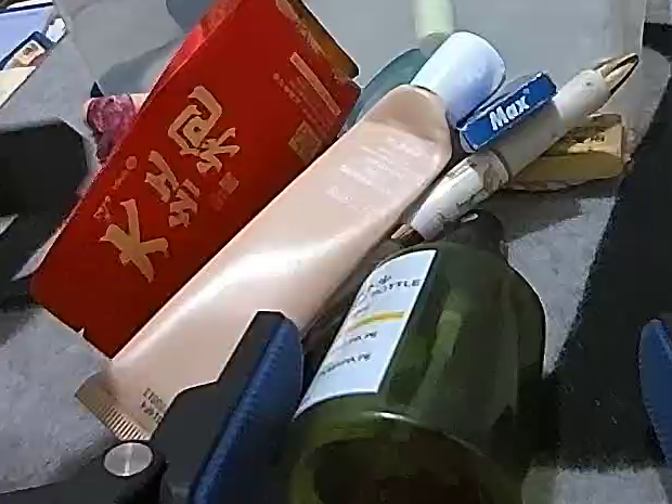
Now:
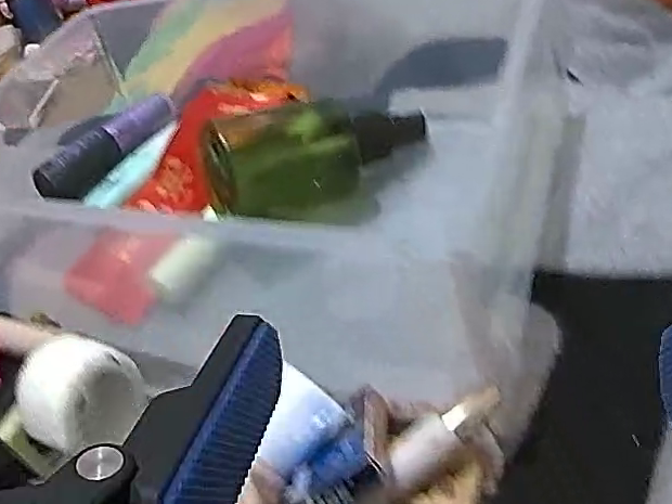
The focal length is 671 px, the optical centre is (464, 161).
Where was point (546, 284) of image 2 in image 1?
[655, 31]
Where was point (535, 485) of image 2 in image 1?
[667, 154]
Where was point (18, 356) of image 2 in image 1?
hidden
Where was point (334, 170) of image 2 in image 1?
out of view
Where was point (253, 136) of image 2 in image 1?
out of view
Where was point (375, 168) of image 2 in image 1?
out of view
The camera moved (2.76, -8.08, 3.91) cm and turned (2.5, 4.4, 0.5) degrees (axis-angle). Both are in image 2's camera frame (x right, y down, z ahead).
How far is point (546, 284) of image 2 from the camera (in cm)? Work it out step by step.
Match in image 1: (655, 31)
Lens distortion: too large to triangulate
Depth by eye ≈ 22.1 cm
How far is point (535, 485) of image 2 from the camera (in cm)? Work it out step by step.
Match in image 1: (667, 154)
Lens distortion: too large to triangulate
Depth by eye ≈ 16.5 cm
